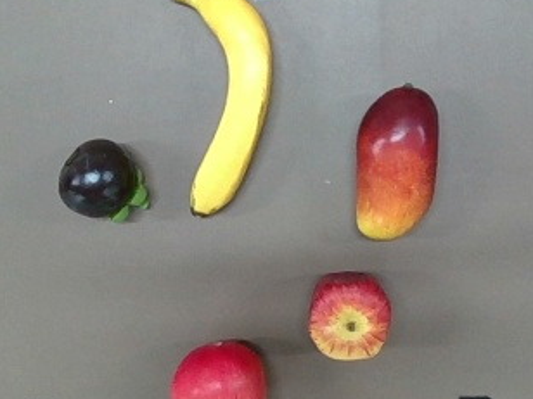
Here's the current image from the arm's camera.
Input: If the arm is centered on the apple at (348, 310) and needs to be centered on the banana, does it move left or right in the camera view?
Output: left
Input: Which half of a non-mirrored copy of this photo contains the apple, right or left?
Output: right
